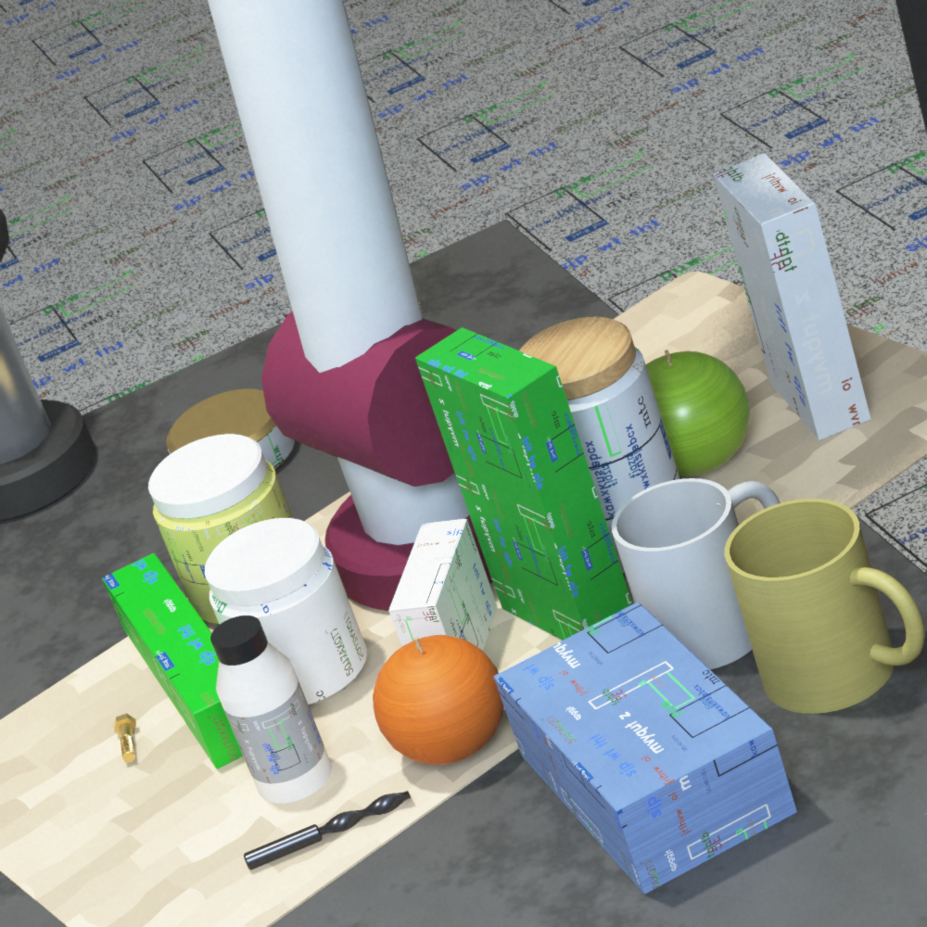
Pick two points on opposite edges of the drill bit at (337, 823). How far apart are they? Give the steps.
True size ≈ 9.9 cm
Edges: (245, 862), (409, 794)
Apparent size = sqrt((409 - 245)^2 + (862 - 794)^2) = 178 px
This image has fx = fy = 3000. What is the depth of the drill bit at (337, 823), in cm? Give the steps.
Distance from the camera = focal length * true size / apparent size = 3000 * 9.9 / 178 = 166.9 cm
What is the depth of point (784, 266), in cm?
183.3
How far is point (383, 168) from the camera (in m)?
1.776
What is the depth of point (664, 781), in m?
1.560
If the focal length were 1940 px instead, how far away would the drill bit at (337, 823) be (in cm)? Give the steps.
Distance from the camera = focal length * true size / apparent size = 1940 * 9.9 / 178 = 107.9 cm
